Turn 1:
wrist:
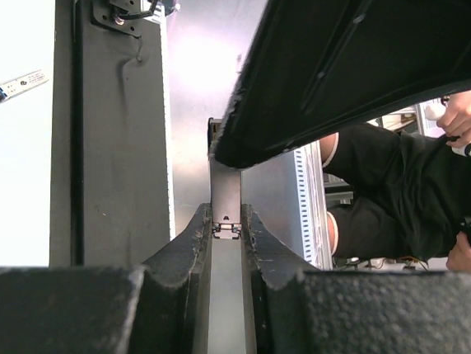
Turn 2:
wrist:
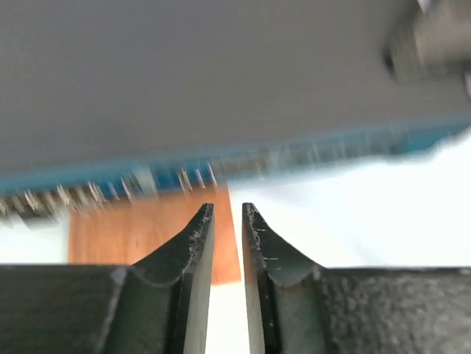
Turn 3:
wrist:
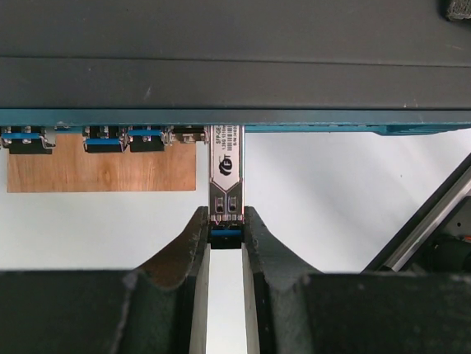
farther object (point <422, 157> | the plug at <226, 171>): point <422, 157>
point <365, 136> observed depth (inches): 17.8
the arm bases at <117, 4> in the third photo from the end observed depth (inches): 16.6
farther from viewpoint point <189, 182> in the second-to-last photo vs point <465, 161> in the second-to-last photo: point <465, 161> in the second-to-last photo
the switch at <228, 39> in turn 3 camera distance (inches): 4.1
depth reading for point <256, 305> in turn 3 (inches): 2.6
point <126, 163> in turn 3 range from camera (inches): 15.2
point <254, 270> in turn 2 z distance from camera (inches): 3.1
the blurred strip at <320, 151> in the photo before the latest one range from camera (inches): 6.7
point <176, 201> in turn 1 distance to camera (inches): 18.5
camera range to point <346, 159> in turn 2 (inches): 7.3
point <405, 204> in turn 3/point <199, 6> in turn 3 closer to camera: point <199, 6> in turn 3
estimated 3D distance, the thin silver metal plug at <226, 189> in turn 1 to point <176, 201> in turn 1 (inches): 13.8
